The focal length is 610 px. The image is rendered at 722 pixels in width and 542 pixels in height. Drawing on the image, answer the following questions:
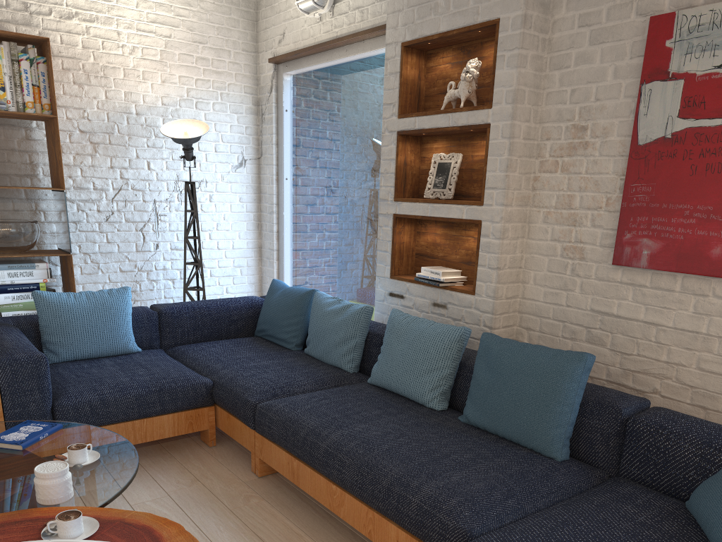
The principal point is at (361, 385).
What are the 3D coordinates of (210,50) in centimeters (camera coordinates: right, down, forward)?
(-112, -249, 457)

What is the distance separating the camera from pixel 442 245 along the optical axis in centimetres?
351

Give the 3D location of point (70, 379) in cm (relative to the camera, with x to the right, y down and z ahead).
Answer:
(-148, -3, 313)

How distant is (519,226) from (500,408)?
1017 millimetres

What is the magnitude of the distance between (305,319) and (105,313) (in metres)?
1.16

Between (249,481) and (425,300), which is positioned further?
(425,300)

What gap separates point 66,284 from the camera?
13.8ft

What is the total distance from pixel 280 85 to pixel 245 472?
3.13 meters

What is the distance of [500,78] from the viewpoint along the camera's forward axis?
9.23ft

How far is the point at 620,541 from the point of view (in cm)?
180

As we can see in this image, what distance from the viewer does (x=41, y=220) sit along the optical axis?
4.20 meters

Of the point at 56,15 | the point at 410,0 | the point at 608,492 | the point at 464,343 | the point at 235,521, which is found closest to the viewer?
the point at 608,492

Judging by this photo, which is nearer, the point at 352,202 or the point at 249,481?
the point at 249,481

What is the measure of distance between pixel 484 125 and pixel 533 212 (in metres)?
0.47

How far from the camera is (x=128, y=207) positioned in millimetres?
4514

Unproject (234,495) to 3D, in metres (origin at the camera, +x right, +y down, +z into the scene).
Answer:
(-0.59, 0.52, 2.88)

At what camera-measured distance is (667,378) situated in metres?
2.58

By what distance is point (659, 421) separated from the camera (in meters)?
2.21

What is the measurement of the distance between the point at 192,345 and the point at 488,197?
6.64ft

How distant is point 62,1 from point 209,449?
10.1ft

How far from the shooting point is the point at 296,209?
16.0ft

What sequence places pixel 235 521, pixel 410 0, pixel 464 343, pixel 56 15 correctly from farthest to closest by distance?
1. pixel 56 15
2. pixel 410 0
3. pixel 464 343
4. pixel 235 521

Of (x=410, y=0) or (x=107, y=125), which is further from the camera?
(x=107, y=125)
